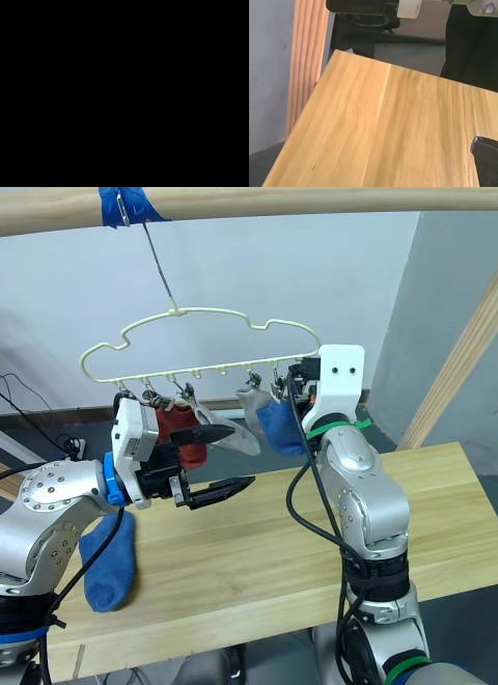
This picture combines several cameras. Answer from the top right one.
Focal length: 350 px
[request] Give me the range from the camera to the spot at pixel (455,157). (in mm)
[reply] 425
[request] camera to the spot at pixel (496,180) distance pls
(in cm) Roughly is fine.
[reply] 9
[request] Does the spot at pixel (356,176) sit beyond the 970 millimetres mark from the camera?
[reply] No.
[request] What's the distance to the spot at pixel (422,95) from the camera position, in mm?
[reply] 519
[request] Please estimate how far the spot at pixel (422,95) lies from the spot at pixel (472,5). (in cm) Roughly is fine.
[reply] 36
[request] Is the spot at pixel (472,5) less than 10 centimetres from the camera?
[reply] No.
